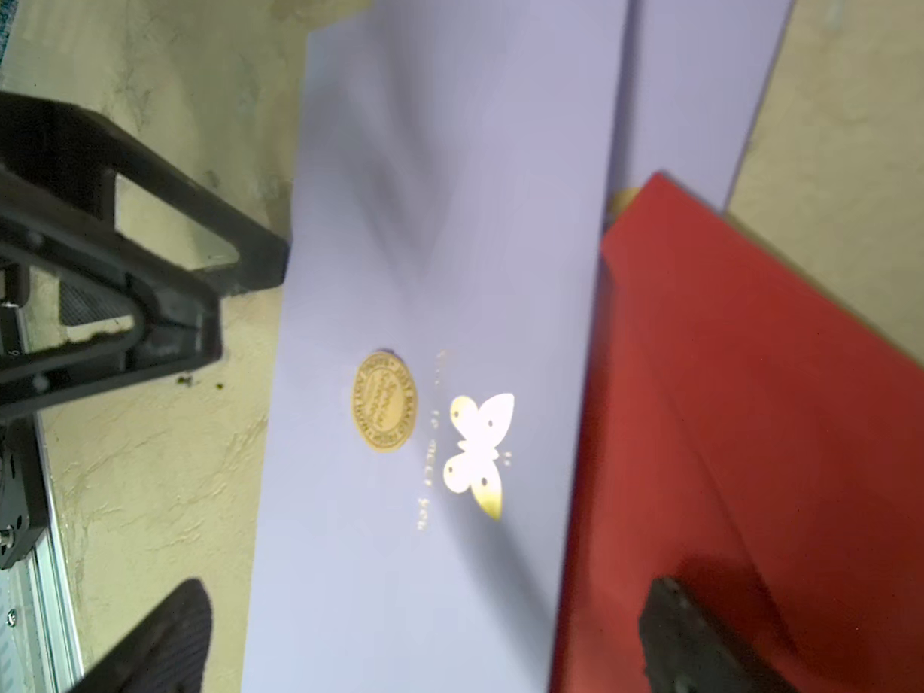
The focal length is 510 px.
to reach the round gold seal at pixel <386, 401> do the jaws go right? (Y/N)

N

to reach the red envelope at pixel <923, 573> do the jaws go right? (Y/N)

Y

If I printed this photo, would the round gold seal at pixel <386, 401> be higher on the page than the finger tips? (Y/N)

Y

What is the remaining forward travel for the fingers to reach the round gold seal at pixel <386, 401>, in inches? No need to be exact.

2 inches

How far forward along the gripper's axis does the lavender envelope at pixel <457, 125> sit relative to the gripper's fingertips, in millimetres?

78 millimetres

